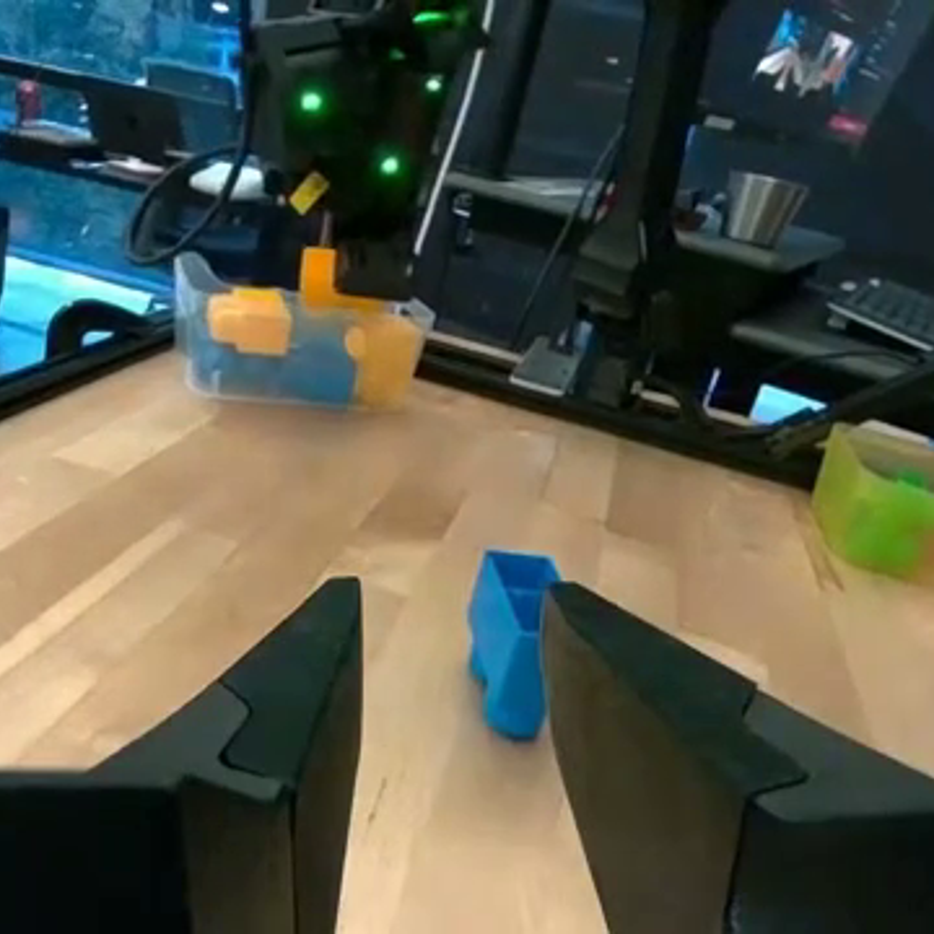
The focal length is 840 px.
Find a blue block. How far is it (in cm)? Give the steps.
Position in the image: (512, 636)
Edges: (498, 736), (519, 550)
Apparent size = sqrt((519 - 498)**2 + (736 - 550)**2) = 187 px
Real size ~ 8.2 cm
Depth = focal length * real size / apparent size = 840 * 8.2 / 187 = 36.8 cm
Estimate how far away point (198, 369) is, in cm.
62.9
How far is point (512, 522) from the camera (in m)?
0.55
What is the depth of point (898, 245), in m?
2.77
